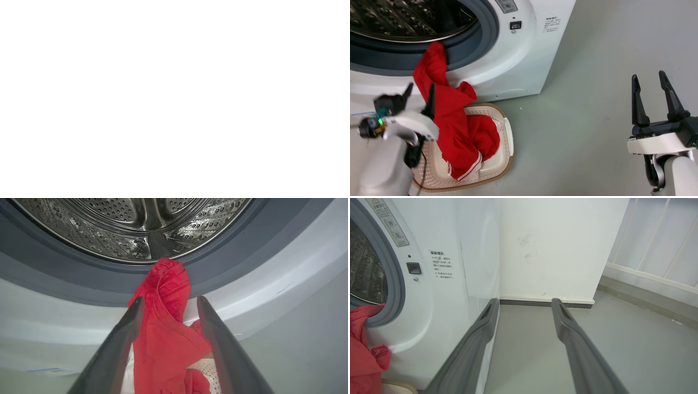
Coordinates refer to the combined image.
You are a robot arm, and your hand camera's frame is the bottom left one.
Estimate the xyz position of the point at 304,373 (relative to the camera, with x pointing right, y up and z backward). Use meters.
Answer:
(0.457, -0.286, -0.434)

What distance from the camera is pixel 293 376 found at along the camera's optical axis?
16.87 inches

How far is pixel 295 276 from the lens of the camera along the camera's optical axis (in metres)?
0.205

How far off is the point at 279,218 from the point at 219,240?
0.091m

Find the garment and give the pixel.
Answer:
[165,328]

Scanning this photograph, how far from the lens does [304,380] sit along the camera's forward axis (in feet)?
1.380

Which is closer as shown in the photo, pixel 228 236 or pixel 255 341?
pixel 228 236

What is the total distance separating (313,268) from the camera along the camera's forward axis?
18.8cm

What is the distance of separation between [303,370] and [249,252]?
55.1 cm

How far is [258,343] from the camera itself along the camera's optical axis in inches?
19.50

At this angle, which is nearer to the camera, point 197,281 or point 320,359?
point 197,281

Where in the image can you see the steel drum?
[130,225]

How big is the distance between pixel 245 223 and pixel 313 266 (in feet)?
0.385

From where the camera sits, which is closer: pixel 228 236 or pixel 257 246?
pixel 257 246

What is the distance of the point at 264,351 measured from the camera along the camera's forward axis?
0.479 meters

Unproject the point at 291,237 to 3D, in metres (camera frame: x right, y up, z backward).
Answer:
(0.139, 0.063, -0.152)

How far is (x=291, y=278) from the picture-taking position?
8.18 inches

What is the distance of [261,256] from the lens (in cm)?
17.0

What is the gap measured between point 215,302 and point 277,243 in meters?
0.127
